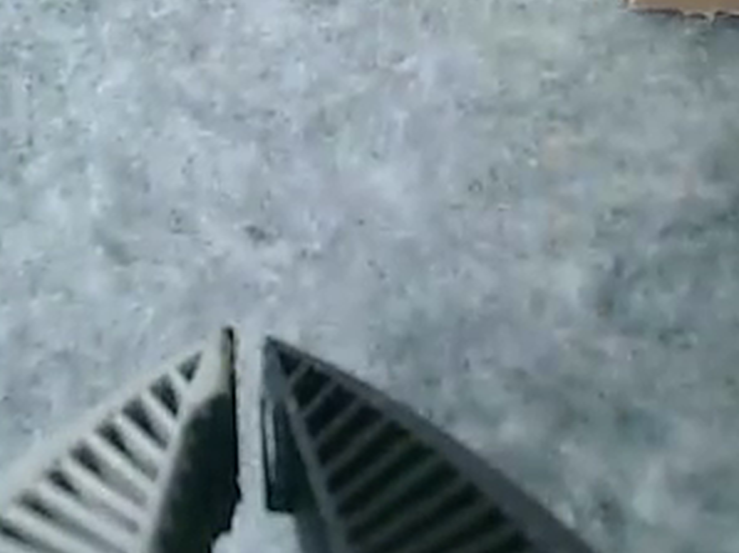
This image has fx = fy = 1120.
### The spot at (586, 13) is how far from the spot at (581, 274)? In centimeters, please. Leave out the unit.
4.6

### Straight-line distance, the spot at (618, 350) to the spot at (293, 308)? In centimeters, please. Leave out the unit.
4.9

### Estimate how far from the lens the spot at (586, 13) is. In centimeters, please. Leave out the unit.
18.5

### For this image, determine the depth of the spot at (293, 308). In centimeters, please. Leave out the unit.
17.4

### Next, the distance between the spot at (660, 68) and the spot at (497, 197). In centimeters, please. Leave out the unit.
3.5

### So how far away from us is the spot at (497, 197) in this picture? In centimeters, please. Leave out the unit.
17.6

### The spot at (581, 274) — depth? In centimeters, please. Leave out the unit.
17.0

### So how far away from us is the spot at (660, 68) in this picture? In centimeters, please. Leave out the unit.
18.0

